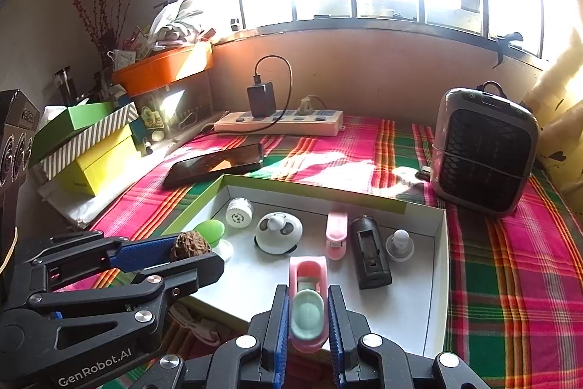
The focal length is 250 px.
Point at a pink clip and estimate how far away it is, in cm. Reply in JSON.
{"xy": [337, 219], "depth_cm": 22.2}
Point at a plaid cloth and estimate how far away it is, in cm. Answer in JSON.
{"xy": [516, 260], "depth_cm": 19.3}
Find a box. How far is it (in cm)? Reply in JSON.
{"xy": [106, 160], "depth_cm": 37.9}
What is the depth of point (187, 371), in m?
0.07
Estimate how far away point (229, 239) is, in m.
0.25
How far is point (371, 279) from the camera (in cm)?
18.5
